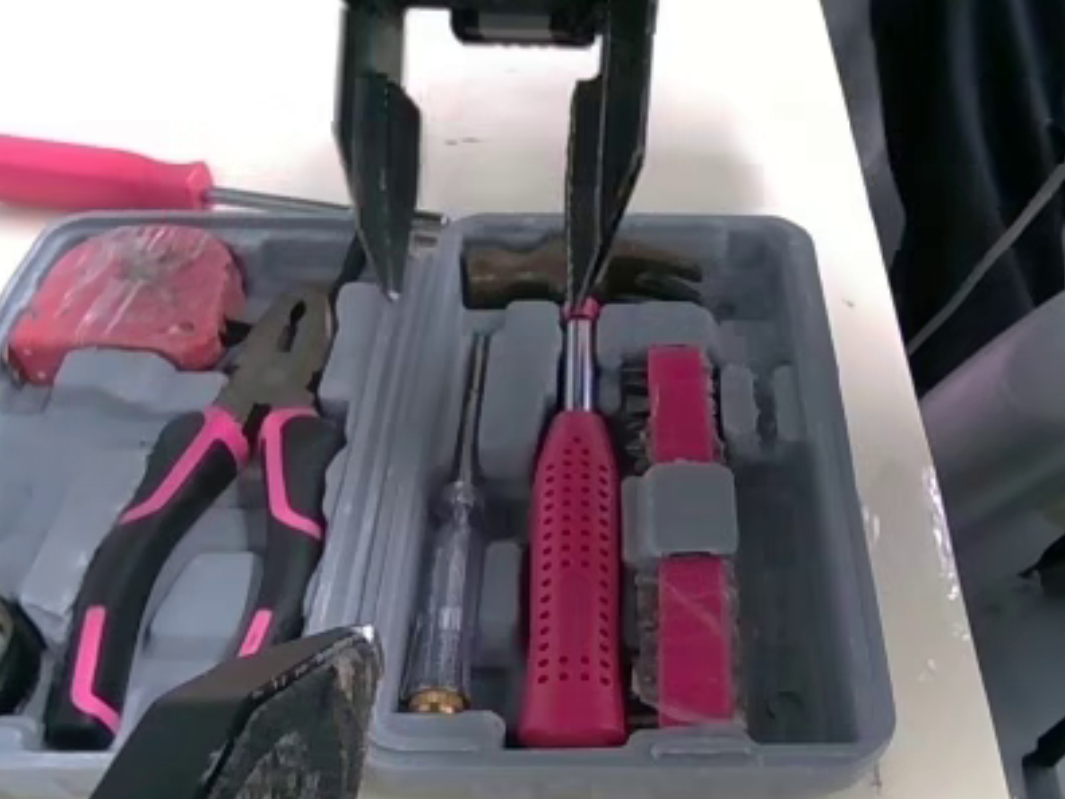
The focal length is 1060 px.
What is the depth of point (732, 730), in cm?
22.1
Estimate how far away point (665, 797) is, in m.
0.23
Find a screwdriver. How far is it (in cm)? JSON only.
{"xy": [571, 711], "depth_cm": 22.5}
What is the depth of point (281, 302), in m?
0.31
